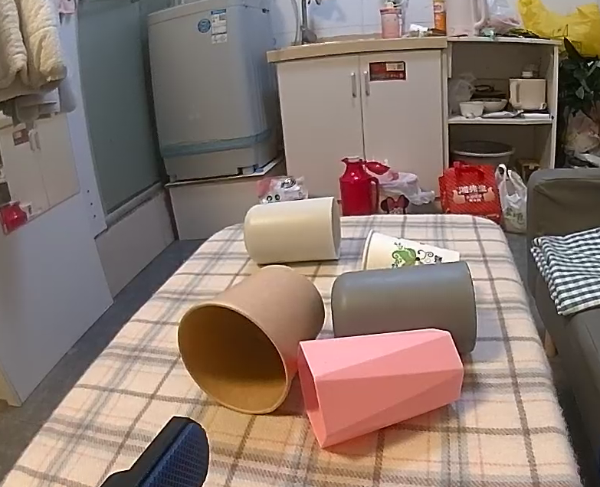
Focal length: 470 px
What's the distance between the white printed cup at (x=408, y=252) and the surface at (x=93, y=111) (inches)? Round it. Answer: 65
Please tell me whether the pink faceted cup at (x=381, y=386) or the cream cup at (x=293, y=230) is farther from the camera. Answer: cream cup
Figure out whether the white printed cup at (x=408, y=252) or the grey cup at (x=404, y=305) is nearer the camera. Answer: grey cup
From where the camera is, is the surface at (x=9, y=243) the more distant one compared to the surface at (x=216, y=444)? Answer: yes
